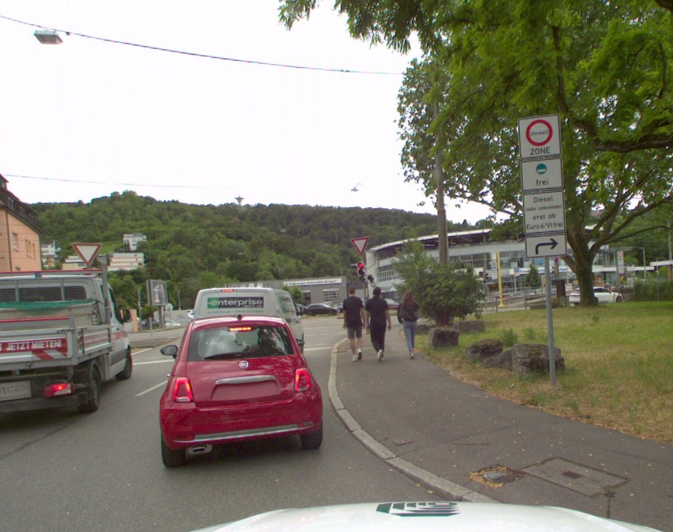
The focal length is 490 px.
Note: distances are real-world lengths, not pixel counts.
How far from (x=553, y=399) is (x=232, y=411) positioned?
15.0 ft

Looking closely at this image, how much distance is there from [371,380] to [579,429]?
4650 mm

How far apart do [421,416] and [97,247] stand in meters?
15.1

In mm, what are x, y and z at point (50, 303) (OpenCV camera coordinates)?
(-4731, 676, 9195)

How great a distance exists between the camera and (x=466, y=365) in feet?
31.1

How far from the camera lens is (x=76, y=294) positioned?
9816 mm

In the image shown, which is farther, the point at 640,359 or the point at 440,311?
the point at 440,311

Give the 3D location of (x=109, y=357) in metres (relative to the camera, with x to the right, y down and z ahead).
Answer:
(-4.18, 1.75, 9.96)

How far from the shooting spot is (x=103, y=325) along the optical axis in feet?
32.3

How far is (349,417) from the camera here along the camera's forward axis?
661 cm

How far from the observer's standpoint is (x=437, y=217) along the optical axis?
22013 mm

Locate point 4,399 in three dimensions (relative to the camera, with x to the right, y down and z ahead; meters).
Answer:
(-4.37, 1.81, 7.26)

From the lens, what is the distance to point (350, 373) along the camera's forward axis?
33.5 ft

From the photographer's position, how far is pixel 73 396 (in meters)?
7.32

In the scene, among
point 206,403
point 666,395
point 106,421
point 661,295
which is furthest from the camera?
point 661,295

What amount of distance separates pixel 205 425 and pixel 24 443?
3.39m

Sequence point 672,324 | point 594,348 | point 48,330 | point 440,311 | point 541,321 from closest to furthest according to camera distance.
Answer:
point 48,330 < point 594,348 < point 672,324 < point 541,321 < point 440,311

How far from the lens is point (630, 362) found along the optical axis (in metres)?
7.59

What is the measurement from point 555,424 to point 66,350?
6.45 m

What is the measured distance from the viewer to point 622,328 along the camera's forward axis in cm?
1286

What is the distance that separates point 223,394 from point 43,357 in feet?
12.2

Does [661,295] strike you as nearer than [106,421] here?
No

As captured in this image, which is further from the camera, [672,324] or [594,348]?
[672,324]
